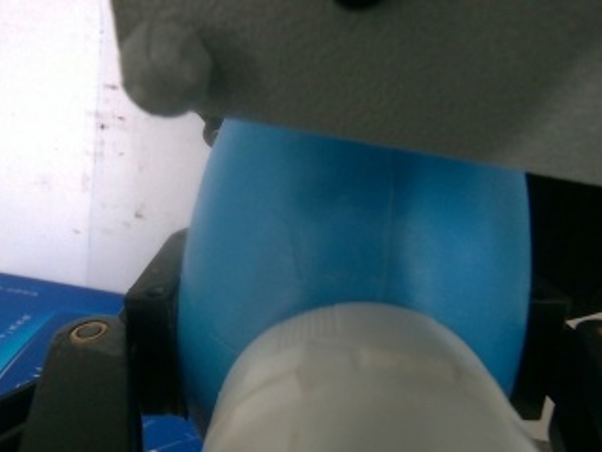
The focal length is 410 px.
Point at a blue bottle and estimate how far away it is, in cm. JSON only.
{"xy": [335, 221], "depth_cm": 6.7}
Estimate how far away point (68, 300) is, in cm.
34.0
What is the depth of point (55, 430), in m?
0.052
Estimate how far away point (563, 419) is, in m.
0.069
